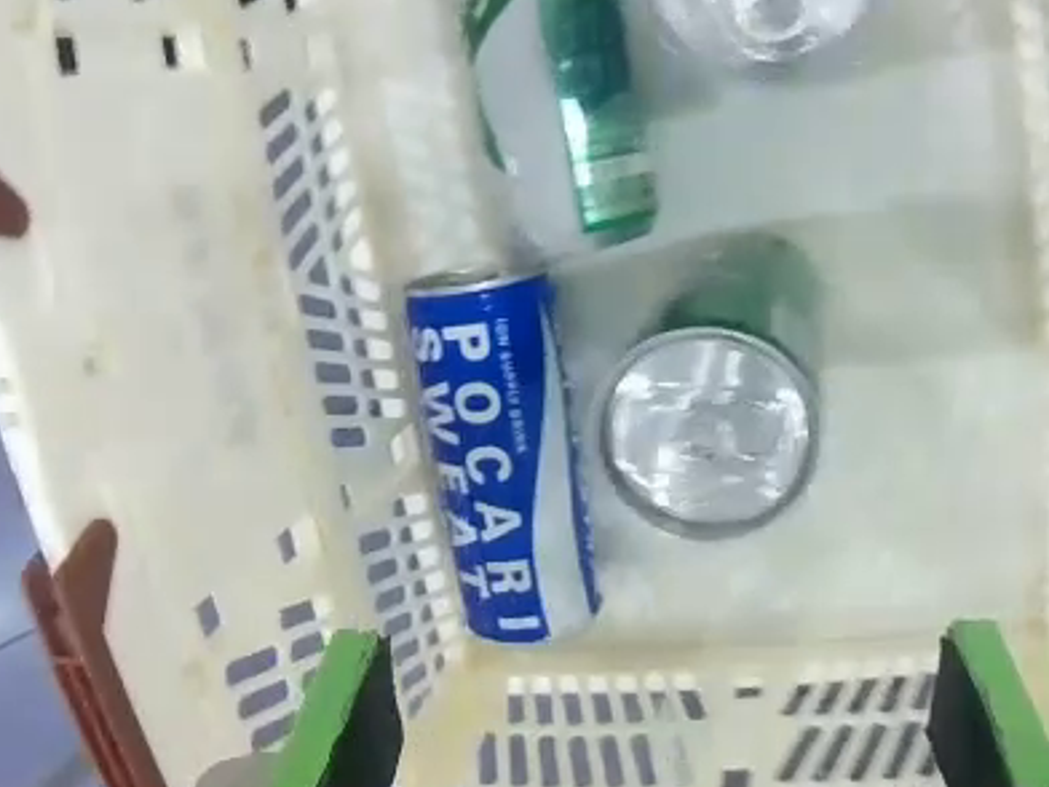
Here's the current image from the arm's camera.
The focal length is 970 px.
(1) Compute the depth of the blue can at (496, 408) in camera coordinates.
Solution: 12.6 inches
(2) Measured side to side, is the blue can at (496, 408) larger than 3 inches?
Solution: no
